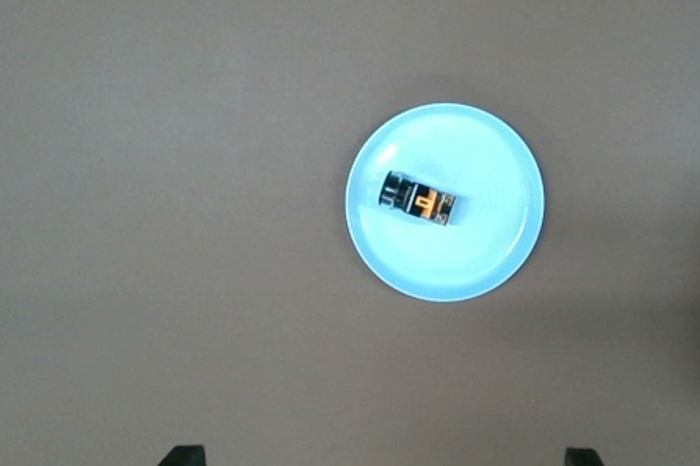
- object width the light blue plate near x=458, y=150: 18.6 cm.
